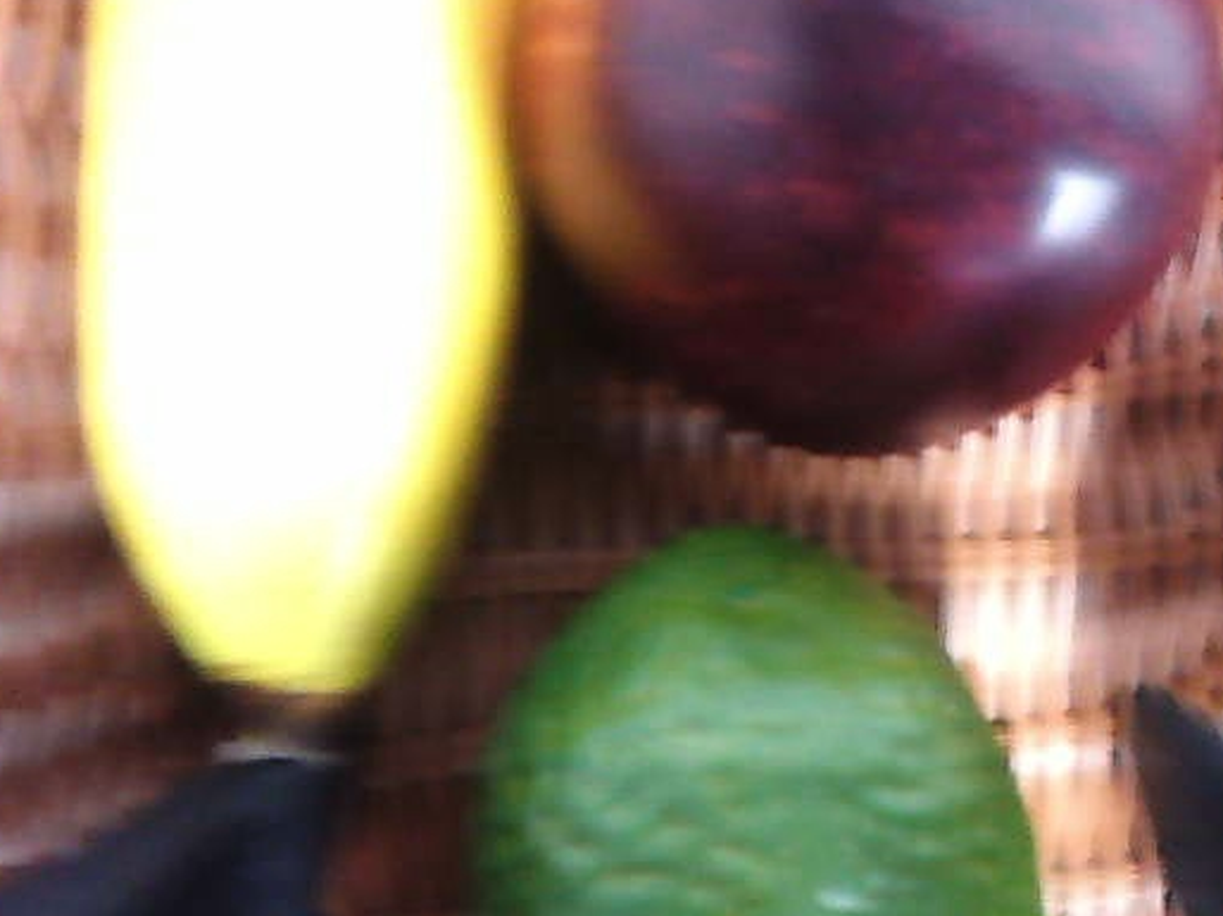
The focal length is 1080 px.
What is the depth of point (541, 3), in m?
0.10
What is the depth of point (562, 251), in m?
0.10
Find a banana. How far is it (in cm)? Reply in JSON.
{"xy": [300, 222], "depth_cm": 9.5}
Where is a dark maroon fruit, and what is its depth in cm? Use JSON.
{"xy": [872, 151], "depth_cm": 8.1}
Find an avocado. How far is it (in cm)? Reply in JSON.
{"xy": [750, 819], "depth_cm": 9.4}
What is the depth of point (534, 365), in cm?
13.5
